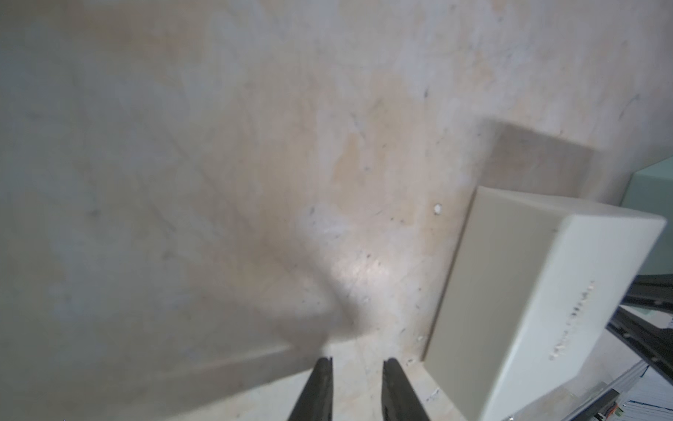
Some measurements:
Input: What's farther from the viewpoint: point (508, 178) or point (156, 300)?
Output: Point (508, 178).
Input: What's farther from the viewpoint: point (625, 30) or point (298, 73)?
Output: Point (625, 30).
Input: How far off is point (558, 63) from whoever took this picture? (in millimetres)
Output: 96 mm.
Input: How far from the camera would you say point (301, 279) is? (in millimetres)
Output: 81 mm.
Input: camera to point (495, 189) distance pls
(in millimetres)
Output: 95 mm.
Input: How far does point (298, 73) sit from point (495, 189)? (in millimetres)
Output: 83 mm.
Input: what's the real distance point (625, 30) to point (558, 63)
(in millimetres)
Output: 45 mm.
